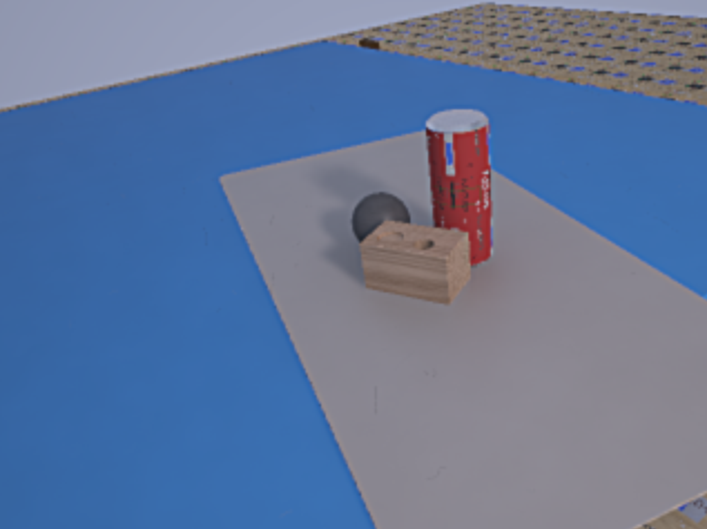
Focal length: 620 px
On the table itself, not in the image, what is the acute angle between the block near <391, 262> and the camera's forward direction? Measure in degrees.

54

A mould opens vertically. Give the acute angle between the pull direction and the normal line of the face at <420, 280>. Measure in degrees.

90

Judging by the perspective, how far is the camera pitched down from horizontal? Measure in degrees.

29

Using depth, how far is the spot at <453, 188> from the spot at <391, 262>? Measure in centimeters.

8

